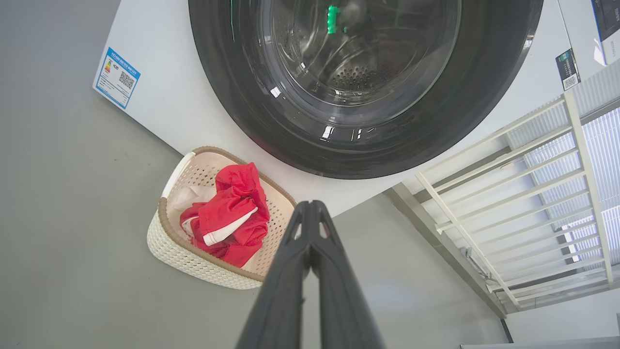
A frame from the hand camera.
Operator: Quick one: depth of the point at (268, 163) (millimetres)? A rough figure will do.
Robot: 525 millimetres, roughly.
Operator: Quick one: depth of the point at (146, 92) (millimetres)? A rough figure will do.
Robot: 455 millimetres, roughly.
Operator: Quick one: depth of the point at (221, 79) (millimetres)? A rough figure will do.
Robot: 385 millimetres, roughly.
